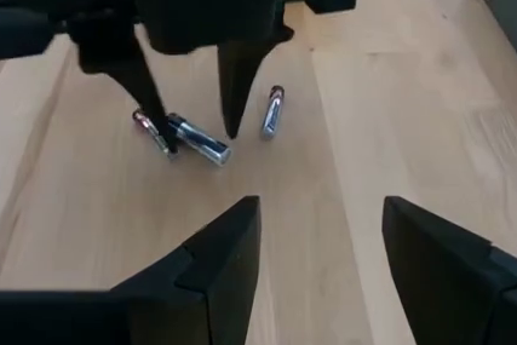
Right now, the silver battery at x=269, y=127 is 154 millimetres from the gripper tips.
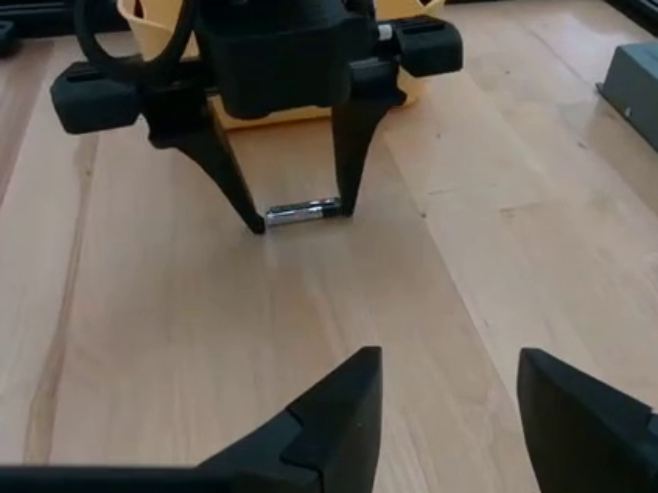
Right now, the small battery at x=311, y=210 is 200 millimetres from the gripper tips.
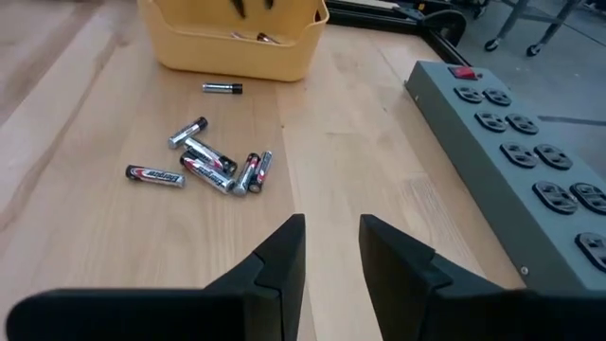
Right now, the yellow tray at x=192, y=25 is 408 millimetres from the gripper tips.
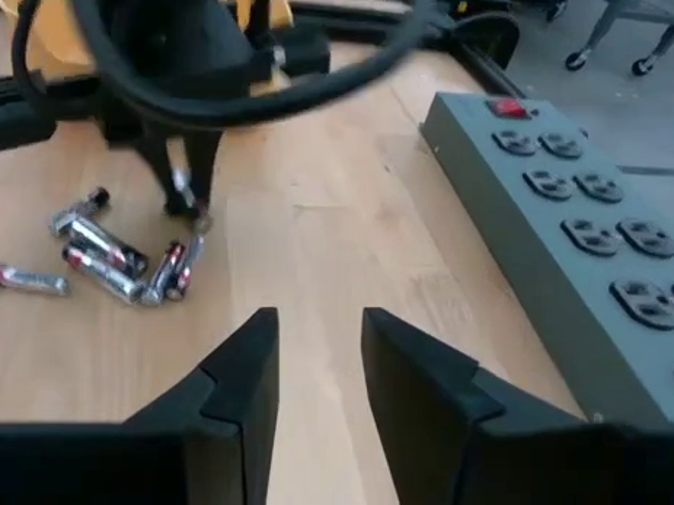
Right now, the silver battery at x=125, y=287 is 157 millimetres from the gripper tips.
